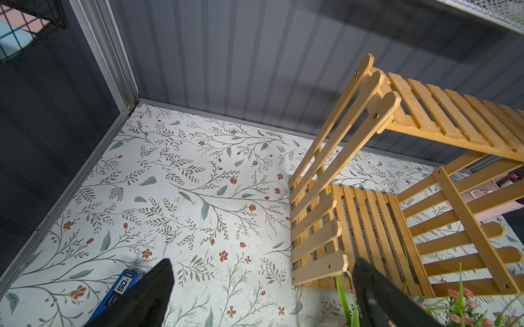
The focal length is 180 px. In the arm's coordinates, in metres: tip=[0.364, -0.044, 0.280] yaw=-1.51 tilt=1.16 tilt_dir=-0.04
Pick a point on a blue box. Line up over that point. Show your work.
Blue box: pixel (130, 276)
Spot straight below the gripper: (225, 303)
Error right in the picture ≈ -0.142 m
Error up in the picture ≈ 0.026 m
Picture right, in the arm's axes = (cos(yaw), sin(yaw)) = (cos(-1.51), sin(-1.51)) = (0.061, -0.998)
Picture up, in the arm's axes = (-sin(yaw), cos(yaw)) = (0.998, 0.061)
Move = error right × picture right + error up × picture up = -0.142 × (0.061, -0.998) + 0.026 × (0.998, 0.061) = (0.017, 0.143) m
Goal = tip + move = (0.364, -0.044) + (0.017, 0.143) = (0.381, 0.099) m
Length of the move = √(0.017² + 0.143²) = 0.144 m
Already lined up (within 0.02 m)? 0.144 ≥ 0.02, so no
